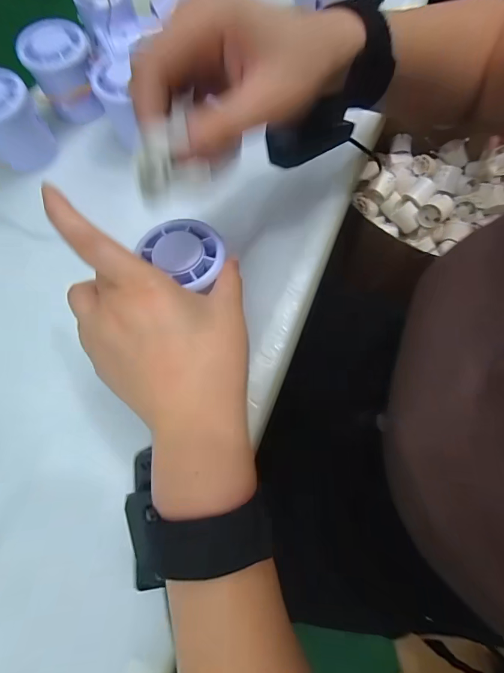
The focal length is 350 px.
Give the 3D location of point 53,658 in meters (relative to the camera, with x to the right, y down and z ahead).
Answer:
(-0.110, 0.176, 0.205)

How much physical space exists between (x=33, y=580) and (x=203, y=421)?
16.4 centimetres

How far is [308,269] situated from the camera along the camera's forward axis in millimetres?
281

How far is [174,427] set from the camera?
15.7 cm

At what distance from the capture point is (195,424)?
0.508 feet

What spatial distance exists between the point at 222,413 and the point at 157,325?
1.93 inches

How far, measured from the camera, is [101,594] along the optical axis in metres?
0.210

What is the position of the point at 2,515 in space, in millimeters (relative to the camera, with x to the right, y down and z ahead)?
(-158, 111, 227)

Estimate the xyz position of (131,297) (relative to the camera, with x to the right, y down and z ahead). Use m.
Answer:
(-0.055, -0.019, 0.158)

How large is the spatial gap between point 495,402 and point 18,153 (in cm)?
37.5

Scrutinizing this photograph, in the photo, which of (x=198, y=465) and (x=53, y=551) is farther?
(x=53, y=551)

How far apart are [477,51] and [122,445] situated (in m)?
0.353

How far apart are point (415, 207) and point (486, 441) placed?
28.04 inches

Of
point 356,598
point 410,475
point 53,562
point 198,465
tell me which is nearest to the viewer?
point 198,465

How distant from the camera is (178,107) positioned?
145mm

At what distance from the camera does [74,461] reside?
0.238m

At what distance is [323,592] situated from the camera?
390 millimetres

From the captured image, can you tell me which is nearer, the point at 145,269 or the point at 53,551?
the point at 145,269

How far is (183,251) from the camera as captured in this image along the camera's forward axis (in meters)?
0.209

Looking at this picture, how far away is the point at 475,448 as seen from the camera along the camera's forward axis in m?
0.163

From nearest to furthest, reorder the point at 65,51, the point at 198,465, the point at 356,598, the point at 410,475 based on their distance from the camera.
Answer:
the point at 198,465
the point at 410,475
the point at 65,51
the point at 356,598

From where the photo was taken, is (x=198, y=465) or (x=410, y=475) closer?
(x=198, y=465)
